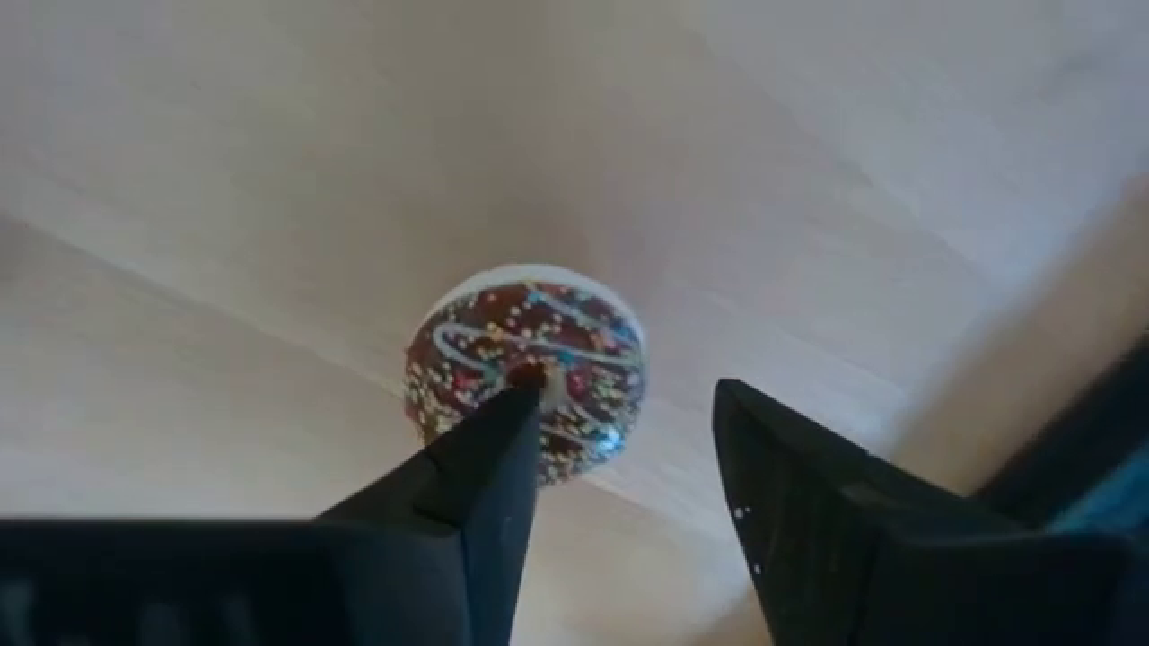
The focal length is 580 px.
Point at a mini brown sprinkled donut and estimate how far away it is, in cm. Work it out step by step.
Location: (528, 323)
Endpoints: (421, 328), (637, 406)
Size in pixels = √((637 − 421)² + (406 − 328)²) = 230 px
Actual size ≈ 4.3 cm
Depth = focal length × actual size ÷ size in pixels = 580 × 4.3 ÷ 230 = 10.8 cm
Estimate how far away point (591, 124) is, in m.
0.106
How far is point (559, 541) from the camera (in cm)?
14.9
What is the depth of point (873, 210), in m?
0.121
